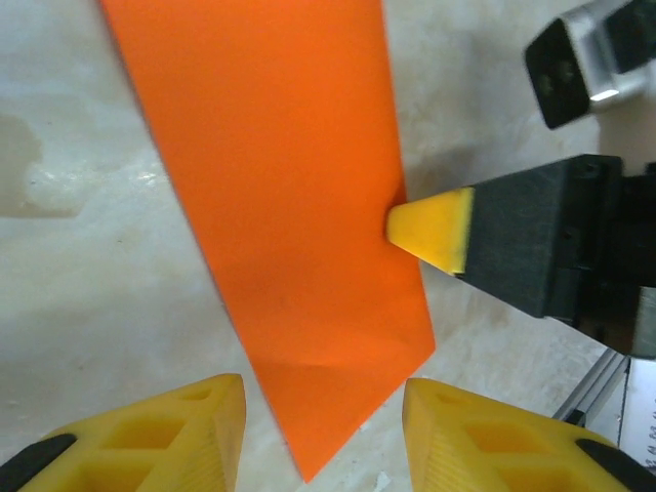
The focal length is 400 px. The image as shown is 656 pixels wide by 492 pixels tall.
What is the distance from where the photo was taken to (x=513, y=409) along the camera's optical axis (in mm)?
75

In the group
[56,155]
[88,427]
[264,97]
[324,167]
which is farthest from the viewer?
[324,167]

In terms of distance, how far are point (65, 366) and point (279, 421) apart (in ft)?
0.27

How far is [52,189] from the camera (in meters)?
0.10

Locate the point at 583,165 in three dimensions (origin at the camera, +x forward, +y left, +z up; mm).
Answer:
(145, -96, 31)

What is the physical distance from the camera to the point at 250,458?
5.93 inches

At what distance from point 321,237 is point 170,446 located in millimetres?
103

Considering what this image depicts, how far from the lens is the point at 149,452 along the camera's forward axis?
6.1 centimetres

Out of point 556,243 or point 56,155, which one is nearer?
point 56,155

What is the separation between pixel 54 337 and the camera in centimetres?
10.2

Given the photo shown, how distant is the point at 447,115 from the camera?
0.648 ft

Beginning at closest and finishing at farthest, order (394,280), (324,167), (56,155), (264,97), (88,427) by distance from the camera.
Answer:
1. (88,427)
2. (56,155)
3. (264,97)
4. (324,167)
5. (394,280)

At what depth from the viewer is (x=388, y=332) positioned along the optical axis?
194 mm

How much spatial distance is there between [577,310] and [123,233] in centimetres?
16.1

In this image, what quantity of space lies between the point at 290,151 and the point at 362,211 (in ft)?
0.14

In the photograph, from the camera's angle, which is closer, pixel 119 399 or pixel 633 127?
pixel 119 399

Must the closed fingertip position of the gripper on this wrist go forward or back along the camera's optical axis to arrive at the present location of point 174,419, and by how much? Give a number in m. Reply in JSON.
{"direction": "back", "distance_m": 0.022}

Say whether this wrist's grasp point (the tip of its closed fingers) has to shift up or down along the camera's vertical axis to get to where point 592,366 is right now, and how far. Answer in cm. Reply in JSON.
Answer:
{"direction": "down", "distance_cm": 9.9}

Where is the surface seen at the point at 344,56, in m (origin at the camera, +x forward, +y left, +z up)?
(0.150, -0.009, 0.072)

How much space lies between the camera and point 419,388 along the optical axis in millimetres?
83

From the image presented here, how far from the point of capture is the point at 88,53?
0.10 metres

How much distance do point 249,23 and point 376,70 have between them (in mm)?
59

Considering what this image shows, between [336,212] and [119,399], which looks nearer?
[119,399]

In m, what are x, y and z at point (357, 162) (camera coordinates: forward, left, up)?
(0.163, -0.014, 0.035)

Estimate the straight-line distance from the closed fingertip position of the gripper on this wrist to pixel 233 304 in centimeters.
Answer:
5.4

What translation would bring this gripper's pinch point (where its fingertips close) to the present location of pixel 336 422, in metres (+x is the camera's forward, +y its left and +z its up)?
(0.085, -0.006, -0.043)
